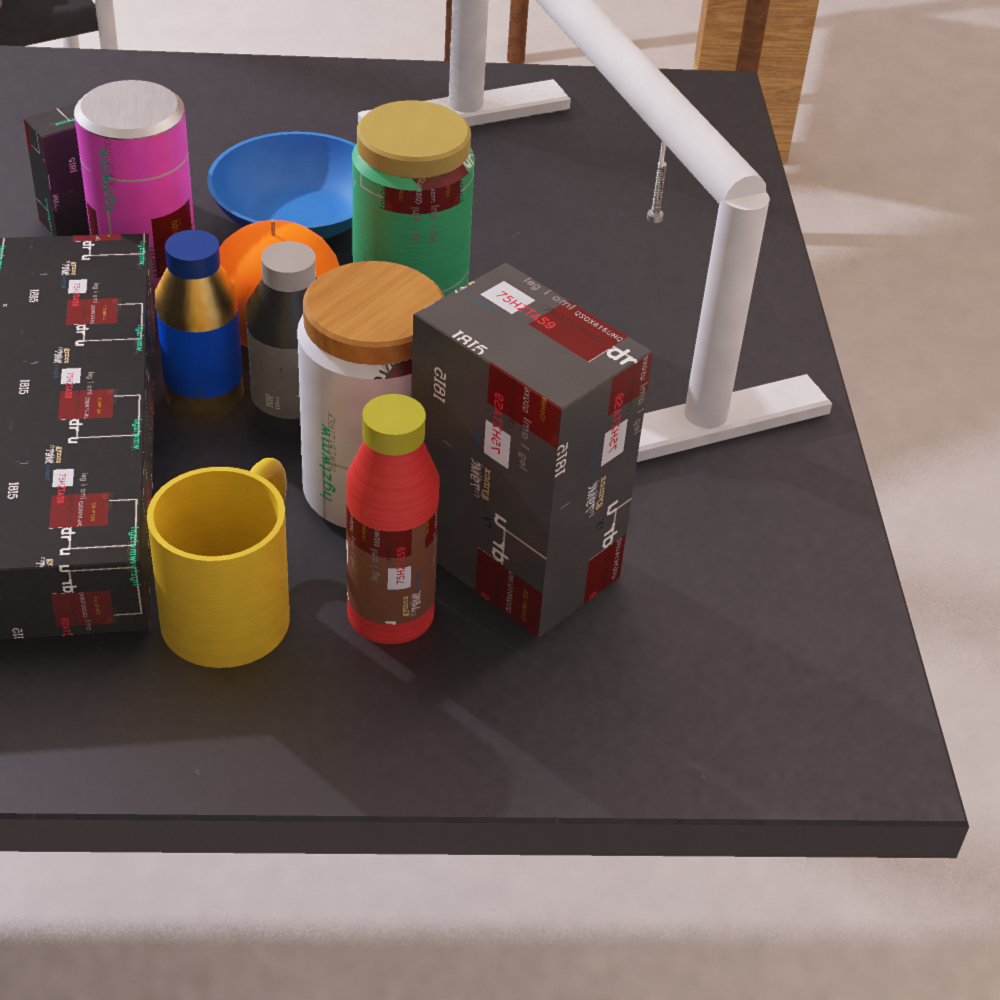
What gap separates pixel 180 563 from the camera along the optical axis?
2.673 feet

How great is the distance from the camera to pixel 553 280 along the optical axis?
1.12 meters

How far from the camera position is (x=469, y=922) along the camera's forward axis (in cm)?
149.1

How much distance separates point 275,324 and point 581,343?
0.679ft

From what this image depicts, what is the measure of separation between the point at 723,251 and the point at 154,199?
35.8cm

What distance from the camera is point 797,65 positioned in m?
2.33

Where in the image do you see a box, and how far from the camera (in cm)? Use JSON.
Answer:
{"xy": [529, 442], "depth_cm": 81.1}

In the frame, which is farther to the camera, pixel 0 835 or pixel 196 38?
pixel 196 38

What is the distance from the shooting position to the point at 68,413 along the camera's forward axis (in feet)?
3.02

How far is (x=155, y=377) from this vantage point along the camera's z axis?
3.374 feet

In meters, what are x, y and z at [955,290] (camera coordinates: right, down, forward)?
(0.605, -0.278, 2.237)

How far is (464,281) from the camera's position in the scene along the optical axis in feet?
3.54

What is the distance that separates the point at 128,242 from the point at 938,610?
1070 mm

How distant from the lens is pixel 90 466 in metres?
0.89

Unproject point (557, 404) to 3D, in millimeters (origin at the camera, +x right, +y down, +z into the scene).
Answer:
(27, -44, 783)

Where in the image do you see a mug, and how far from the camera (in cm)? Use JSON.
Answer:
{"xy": [226, 589], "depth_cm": 82.4}

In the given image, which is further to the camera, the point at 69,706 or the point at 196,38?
the point at 196,38

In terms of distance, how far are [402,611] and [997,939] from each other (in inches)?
34.58
